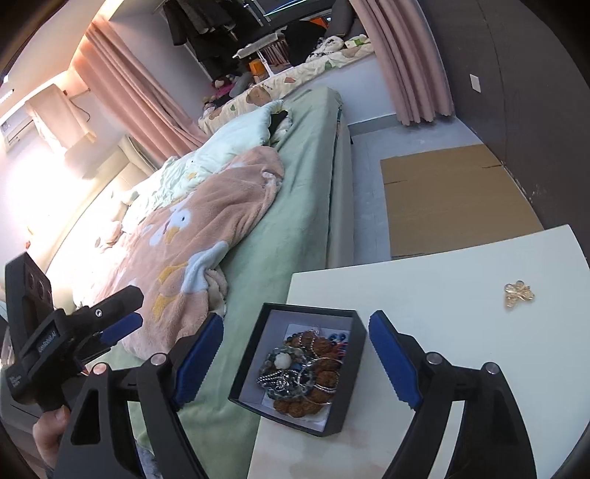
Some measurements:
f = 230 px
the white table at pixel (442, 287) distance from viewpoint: 0.215 m.
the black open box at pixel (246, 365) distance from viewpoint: 0.213 m.
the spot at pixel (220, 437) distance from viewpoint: 0.215 m.
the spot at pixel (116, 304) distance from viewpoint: 0.119 m.
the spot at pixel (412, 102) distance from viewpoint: 1.060 m.
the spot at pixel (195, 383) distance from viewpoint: 0.074 m.
